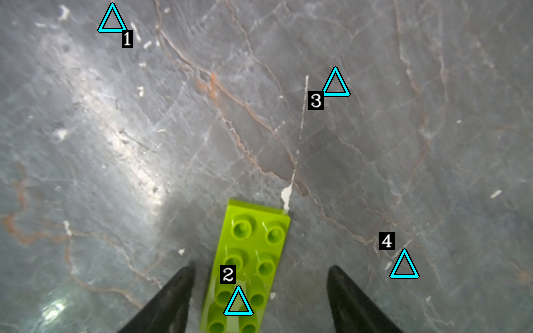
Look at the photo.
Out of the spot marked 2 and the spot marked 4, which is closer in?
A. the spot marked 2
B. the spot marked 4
A.
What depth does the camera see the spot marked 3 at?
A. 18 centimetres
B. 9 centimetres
B.
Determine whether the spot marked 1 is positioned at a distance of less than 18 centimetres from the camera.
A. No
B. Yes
B.
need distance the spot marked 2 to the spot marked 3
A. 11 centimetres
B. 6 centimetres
A.
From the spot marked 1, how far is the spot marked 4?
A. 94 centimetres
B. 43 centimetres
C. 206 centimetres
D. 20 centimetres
D.
